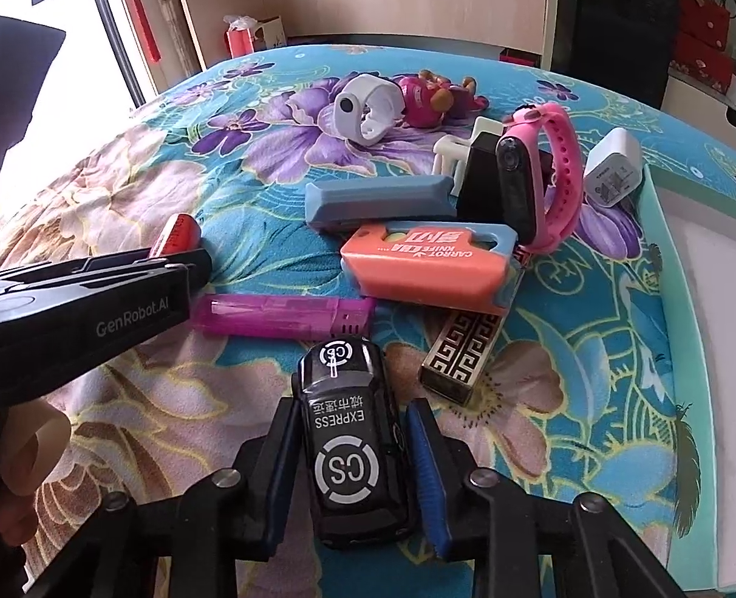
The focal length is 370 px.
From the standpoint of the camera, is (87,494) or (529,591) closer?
(529,591)

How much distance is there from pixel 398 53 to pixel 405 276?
0.390 m

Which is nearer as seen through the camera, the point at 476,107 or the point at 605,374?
the point at 605,374

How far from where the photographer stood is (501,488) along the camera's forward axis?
0.236ft

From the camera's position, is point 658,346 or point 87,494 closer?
point 87,494

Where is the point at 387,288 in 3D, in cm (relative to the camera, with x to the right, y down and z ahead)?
(0.8, -0.4, 14.4)

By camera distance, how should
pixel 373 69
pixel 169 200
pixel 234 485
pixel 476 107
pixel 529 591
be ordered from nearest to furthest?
pixel 529 591 → pixel 234 485 → pixel 169 200 → pixel 476 107 → pixel 373 69

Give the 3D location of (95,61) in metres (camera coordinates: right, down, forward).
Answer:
(-1.130, -1.033, 1.015)

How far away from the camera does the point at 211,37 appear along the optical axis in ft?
3.621

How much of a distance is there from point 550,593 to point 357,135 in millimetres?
261

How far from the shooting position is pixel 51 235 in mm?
221

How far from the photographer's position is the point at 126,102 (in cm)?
124.5

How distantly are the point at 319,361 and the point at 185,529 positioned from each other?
70 mm

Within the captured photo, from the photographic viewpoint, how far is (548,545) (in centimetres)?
6.3

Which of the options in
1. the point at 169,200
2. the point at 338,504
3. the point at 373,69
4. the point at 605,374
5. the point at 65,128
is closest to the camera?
the point at 338,504

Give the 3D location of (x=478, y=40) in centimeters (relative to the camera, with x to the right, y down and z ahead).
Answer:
(43.3, -99.3, 113.5)

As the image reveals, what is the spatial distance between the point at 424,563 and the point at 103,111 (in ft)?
6.212

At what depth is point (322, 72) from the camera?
36.4cm

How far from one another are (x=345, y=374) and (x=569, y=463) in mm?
88

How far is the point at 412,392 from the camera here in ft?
0.446

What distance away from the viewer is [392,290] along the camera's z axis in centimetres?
14.4

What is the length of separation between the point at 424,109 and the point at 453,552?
0.878 feet

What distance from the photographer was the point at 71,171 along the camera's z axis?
0.888ft
